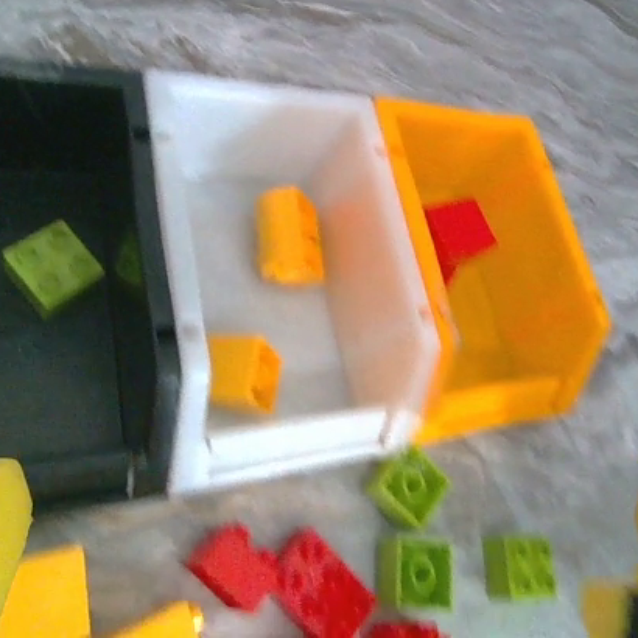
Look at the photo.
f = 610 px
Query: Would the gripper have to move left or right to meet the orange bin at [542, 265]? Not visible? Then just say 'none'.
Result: right
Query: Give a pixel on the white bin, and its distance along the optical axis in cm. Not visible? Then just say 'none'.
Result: [355, 226], 32.9 cm
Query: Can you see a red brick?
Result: Yes
